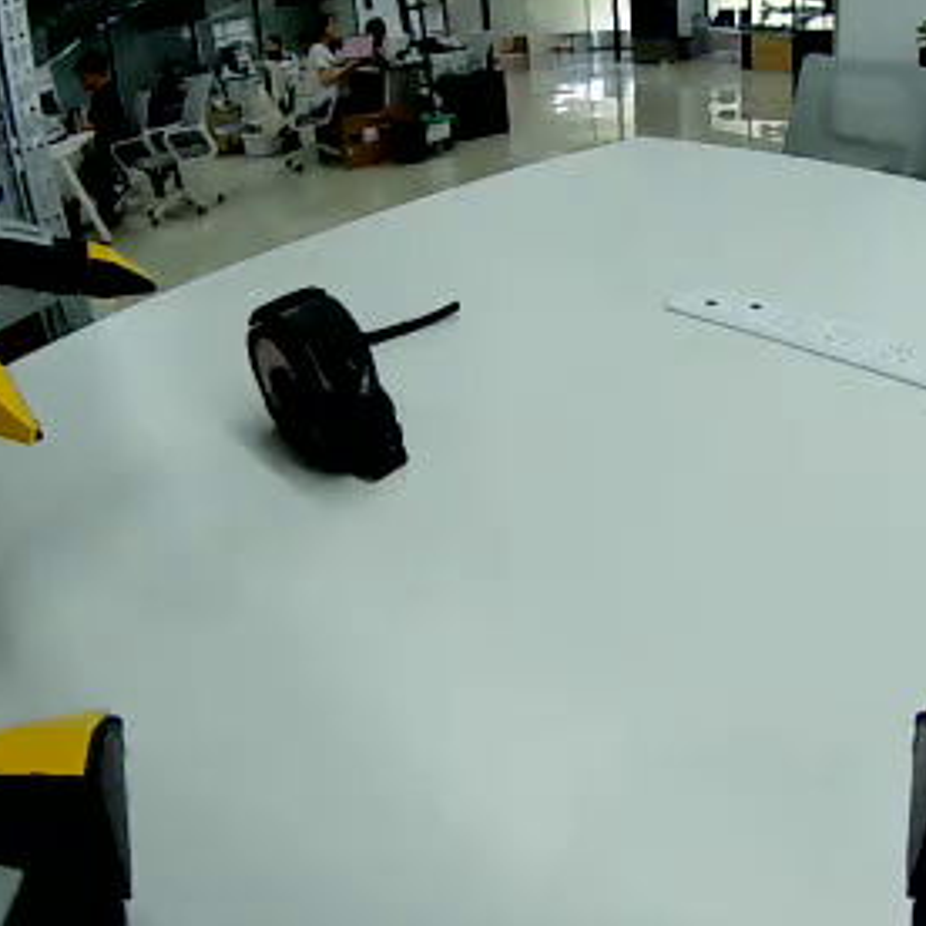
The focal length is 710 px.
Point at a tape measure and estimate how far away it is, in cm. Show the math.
Pixel: (323, 380)
Edge pixels: (338, 472), (353, 318)
Span in the image = sqrt((353 - 338)**2 + (472 - 318)**2) = 155 px
True span ~ 8.1 cm
Depth = focal length * true span / span in the image = 710 * 8.1 / 155 = 37.1 cm
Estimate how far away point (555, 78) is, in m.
5.75
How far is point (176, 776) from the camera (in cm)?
20.9
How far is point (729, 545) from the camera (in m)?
0.30
